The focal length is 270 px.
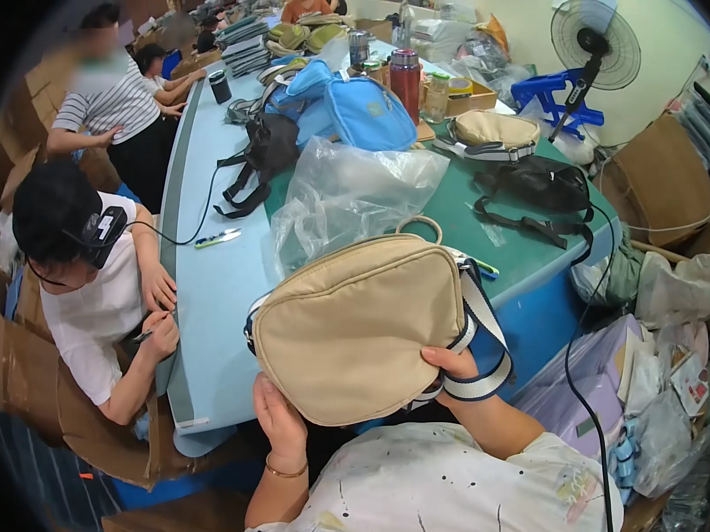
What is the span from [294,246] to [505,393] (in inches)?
39.53

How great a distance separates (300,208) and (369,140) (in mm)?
215

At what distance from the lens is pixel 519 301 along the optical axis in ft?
3.755

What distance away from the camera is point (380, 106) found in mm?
546

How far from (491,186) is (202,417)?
755 millimetres

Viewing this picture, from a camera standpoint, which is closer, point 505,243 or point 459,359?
point 459,359

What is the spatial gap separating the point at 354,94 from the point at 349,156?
16.7 centimetres

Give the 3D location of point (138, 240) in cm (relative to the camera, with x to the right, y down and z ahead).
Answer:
(-55.7, -7.2, 53.0)

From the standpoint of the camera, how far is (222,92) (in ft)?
3.031

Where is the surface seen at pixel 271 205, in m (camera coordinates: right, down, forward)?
(-0.191, -0.139, 0.593)

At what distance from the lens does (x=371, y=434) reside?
1.429 ft

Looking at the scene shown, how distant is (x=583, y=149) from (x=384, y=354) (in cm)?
172.4

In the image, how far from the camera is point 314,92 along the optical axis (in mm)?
608

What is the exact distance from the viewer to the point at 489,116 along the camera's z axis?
0.613 metres

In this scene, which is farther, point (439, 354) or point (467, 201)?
point (467, 201)

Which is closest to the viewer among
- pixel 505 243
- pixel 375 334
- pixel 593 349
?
pixel 375 334

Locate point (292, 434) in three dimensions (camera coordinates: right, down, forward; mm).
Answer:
(-76, 191, 262)

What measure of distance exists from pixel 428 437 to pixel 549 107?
1.811 metres

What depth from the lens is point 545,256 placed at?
0.473 m

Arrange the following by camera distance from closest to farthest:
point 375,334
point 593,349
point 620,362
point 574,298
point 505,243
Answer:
point 375,334 < point 505,243 < point 620,362 < point 593,349 < point 574,298

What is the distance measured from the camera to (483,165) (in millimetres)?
587

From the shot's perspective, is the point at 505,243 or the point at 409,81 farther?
the point at 409,81

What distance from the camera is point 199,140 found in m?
0.799
